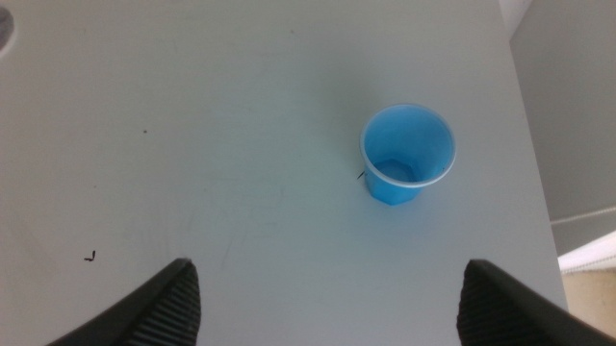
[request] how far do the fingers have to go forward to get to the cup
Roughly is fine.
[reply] About 10 inches, forward only.
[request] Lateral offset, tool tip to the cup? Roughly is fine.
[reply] It's 3 inches right.
